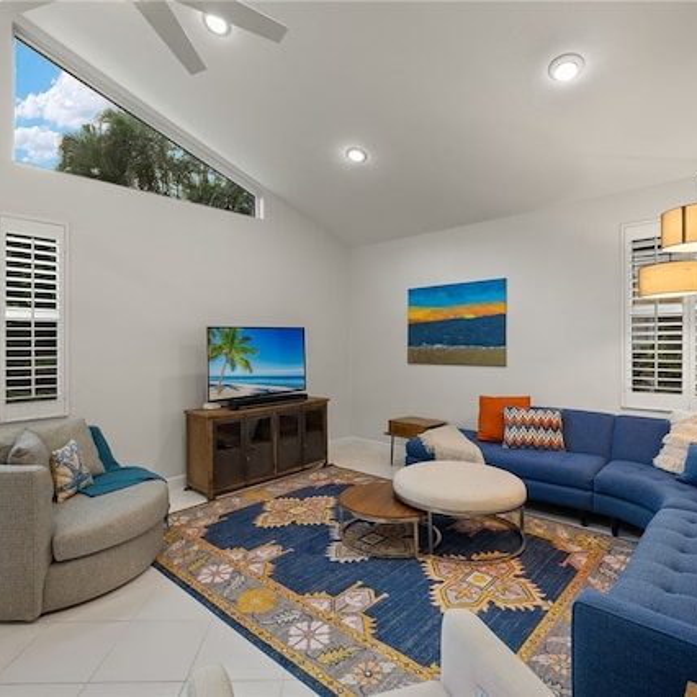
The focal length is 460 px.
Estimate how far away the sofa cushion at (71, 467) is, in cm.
282.6
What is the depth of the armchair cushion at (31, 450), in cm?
250.0
